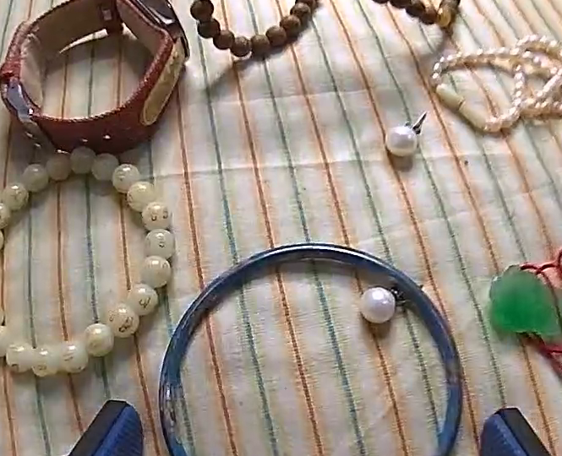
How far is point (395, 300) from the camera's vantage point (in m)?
0.12

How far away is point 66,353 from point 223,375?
0.04 meters

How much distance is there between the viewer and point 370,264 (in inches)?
4.91

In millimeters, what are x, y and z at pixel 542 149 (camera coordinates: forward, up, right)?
(143, 25, 79)

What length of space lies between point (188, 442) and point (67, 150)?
8.8cm

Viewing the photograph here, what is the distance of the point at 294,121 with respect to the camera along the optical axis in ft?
0.48

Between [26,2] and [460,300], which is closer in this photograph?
[460,300]

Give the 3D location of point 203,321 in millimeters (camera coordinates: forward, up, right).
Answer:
(120, -22, -18)

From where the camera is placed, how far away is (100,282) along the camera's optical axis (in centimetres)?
12.5

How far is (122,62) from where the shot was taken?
15.9 centimetres

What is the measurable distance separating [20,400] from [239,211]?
2.91 inches

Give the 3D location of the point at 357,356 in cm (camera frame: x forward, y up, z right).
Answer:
(11.7, -3.0, 1.8)

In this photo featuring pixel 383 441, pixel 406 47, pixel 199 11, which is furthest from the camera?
pixel 406 47

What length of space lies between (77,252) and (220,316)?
0.04 metres

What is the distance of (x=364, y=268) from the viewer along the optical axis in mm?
126

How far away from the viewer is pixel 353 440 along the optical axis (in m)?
0.11

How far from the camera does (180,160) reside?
0.460 ft

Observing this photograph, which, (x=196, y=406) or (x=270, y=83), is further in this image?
(x=270, y=83)

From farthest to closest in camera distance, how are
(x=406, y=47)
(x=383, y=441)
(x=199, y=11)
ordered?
(x=406, y=47)
(x=199, y=11)
(x=383, y=441)

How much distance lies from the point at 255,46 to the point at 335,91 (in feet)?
0.10

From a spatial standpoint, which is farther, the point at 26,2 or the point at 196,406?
the point at 26,2

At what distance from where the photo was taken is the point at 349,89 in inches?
5.97

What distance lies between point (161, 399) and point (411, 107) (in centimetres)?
10.6
